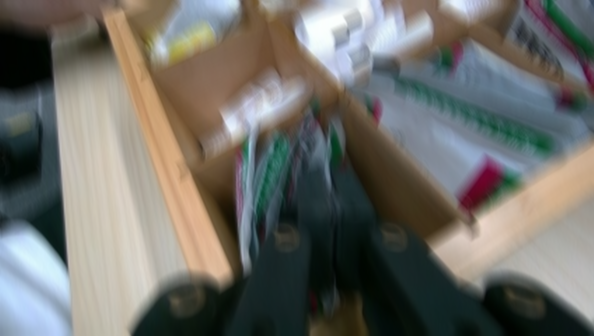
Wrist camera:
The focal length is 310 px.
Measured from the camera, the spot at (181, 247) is 9.9 cm away.
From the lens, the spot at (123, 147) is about 22.6 cm away.
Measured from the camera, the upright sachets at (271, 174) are 10.7 cm away.
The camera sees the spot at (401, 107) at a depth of 12.1 cm.
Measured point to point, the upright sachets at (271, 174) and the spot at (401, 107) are 5.9 cm apart.
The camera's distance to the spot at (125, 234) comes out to 18.8 cm.
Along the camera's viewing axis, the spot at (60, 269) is 23.0 cm out.
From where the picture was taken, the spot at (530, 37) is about 13.5 cm away.
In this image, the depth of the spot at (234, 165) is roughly 12.4 cm.
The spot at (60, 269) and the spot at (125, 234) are 9.2 cm apart.
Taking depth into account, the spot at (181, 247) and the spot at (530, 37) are 16.9 cm apart.
